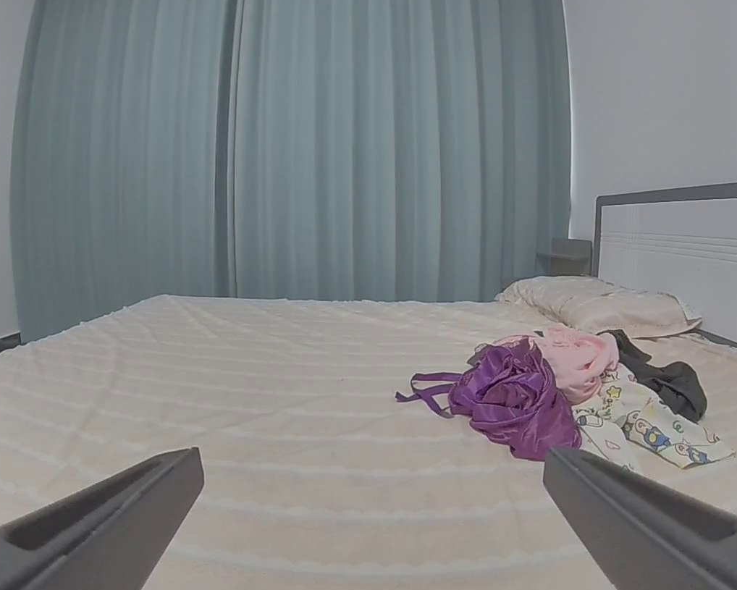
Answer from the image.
**Question:** How far back from the lens is point <133, 254> in centimeters?
**Answer:** 181

**Question:** need distance point <505, 358> to point <596, 216>
(Unit: centimeters)
**Answer:** 125

**Question:** How far from the camera would you say point <227, 568> is in centimeters?
**Answer:** 29

**Question:** Determine whether point <596, 216> or point <529, 134> is closer to the camera.
**Answer:** point <596, 216>

**Question:** How much is the distance from point <133, 254> to point <227, 568> in centimeters?
**Answer:** 195

**Question:** Hey, which is nearer the camera, point <601, 581> or point <505, 358>?
**Answer:** point <601, 581>

**Question:** Tell me how far into the scene point <407, 85> sits, measured from the camera. (Unit: centimeters)
**Answer:** 165

